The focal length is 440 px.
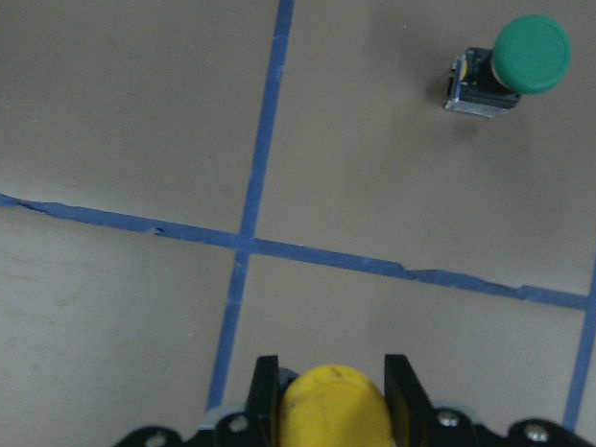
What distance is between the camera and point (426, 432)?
0.107 m

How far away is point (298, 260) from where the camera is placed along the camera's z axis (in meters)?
0.283

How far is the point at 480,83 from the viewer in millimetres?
242

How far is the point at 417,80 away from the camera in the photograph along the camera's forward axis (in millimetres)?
282

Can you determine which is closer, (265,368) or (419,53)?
(265,368)

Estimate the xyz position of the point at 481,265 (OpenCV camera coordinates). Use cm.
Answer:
(11.9, 2.7, 28.7)

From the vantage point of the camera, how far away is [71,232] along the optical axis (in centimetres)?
27.8

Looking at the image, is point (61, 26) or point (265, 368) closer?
point (265, 368)

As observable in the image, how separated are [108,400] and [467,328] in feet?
0.768

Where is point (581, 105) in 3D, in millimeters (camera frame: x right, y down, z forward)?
(185, -77, 286)

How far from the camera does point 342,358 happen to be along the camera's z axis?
0.938ft

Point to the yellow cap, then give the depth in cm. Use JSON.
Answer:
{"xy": [333, 410], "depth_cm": 13.1}

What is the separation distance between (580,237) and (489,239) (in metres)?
0.061

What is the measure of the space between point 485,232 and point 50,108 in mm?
286

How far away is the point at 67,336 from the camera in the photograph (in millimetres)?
280

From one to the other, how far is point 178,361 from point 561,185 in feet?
0.892

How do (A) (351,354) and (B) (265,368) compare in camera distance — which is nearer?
(B) (265,368)

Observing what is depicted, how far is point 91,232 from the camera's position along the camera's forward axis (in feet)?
0.914
